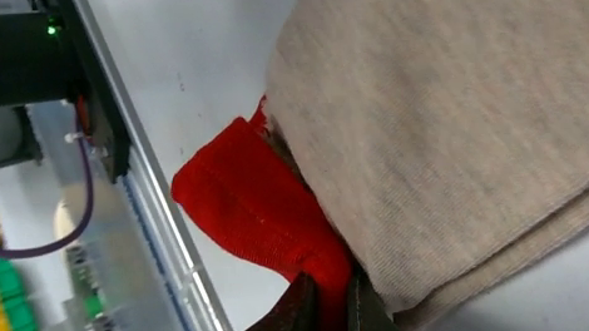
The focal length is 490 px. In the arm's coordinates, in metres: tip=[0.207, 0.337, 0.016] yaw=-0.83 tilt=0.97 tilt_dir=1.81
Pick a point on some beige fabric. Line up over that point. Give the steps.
Beige fabric: pixel (481, 84)
Spot straight below the gripper: (356, 272)
Offset right in the image ≈ 0.042 m
Offset up in the image ≈ 0.065 m
Image right, in the arm's axes = (cos(yaw), sin(yaw)) = (cos(-0.83), sin(-0.83)) = (0.675, -0.738)
Image up, in the arm's axes = (-sin(yaw), cos(yaw)) = (0.738, 0.675)
Move = offset right · image right + offset up · image up = 0.042 · (0.675, -0.738) + 0.065 · (0.738, 0.675) = (0.076, 0.013) m
New position = tip + move = (0.207, 0.337) + (0.076, 0.013) = (0.283, 0.350) m
Length of the move = √(0.076² + 0.013²) = 0.077 m
Lined up already (within 0.02 m)? 0.077 ≥ 0.02, so no
